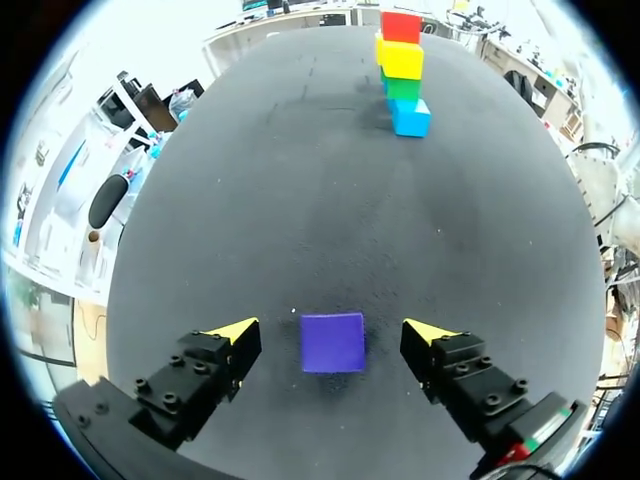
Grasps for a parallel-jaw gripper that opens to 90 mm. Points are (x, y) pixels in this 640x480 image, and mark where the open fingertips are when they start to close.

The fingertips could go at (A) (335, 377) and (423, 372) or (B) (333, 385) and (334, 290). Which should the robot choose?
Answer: B

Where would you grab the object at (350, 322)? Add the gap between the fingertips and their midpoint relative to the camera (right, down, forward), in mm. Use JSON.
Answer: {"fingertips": [[290, 338], [379, 337]], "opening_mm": 52, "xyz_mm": [3, 55, 113]}

